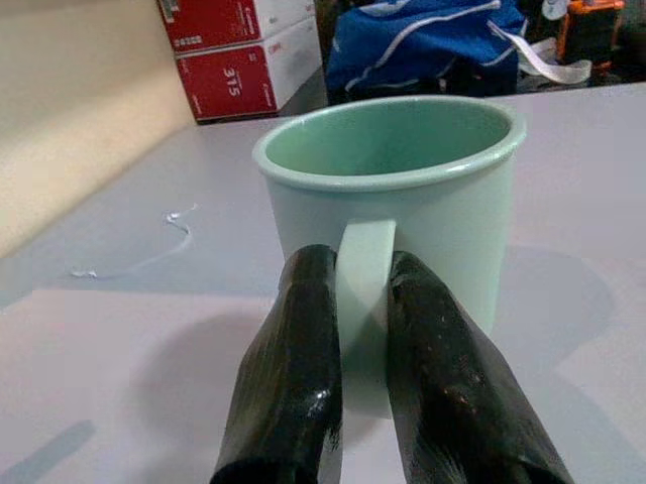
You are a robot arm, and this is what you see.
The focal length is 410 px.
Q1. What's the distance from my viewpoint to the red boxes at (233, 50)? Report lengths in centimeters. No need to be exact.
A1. 60 centimeters, roughly.

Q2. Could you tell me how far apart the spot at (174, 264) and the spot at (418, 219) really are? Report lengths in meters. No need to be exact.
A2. Roughly 0.26 meters.

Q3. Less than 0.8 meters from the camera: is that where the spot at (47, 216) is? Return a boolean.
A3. True

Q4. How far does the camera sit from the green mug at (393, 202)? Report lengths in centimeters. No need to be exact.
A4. Its depth is about 9 centimeters.

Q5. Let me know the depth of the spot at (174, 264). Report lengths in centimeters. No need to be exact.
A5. Estimated at 31 centimeters.

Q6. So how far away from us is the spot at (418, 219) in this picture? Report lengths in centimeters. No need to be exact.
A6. Somewhere near 10 centimeters.

